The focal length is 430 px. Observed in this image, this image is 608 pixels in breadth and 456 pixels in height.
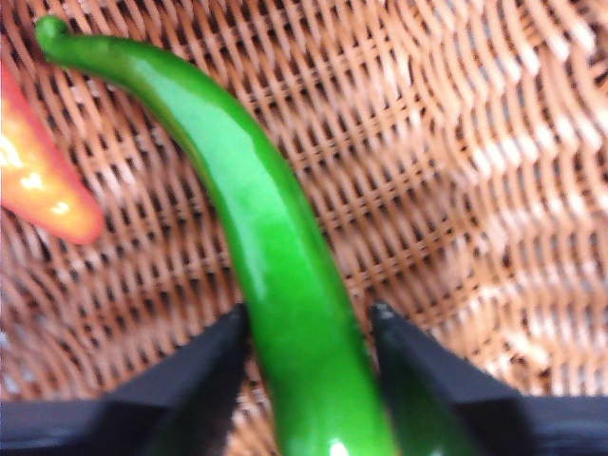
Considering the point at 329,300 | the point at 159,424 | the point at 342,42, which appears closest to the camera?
the point at 159,424

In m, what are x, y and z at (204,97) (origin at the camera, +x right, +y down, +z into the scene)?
(-0.027, -0.034, 0.111)

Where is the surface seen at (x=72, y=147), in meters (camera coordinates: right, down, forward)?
(-0.081, -0.028, 0.148)

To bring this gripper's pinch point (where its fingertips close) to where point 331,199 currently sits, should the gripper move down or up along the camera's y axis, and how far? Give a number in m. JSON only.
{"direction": "up", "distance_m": 0.040}

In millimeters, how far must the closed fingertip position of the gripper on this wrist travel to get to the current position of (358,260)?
38

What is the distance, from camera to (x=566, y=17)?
0.11 meters

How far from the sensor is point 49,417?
5.5 cm

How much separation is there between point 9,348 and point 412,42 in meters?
0.17

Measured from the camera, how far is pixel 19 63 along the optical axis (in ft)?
0.48

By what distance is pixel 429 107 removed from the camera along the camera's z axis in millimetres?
150

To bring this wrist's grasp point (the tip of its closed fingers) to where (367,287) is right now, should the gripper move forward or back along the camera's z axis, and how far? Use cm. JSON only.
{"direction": "forward", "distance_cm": 2.9}

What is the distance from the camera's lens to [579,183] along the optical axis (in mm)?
121

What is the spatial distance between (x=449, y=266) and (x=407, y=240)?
1.8cm

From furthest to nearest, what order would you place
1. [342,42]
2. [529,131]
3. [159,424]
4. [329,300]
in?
[342,42]
[529,131]
[329,300]
[159,424]

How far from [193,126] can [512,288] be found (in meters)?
0.12

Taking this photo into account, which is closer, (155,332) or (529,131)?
(529,131)

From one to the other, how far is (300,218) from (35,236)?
10.1cm

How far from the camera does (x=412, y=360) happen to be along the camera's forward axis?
8.6 centimetres

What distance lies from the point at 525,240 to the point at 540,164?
0.087ft

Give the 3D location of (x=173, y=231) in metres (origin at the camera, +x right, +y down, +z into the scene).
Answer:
(-0.048, 0.001, 0.150)

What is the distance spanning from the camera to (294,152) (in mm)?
149

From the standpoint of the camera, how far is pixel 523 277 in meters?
0.15

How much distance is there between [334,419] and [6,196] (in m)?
0.10

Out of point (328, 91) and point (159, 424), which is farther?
point (328, 91)

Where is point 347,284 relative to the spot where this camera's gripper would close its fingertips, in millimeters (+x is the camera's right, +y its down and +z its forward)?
(12, -10, 28)

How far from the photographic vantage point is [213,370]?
0.288 ft

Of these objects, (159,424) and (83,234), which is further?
(83,234)
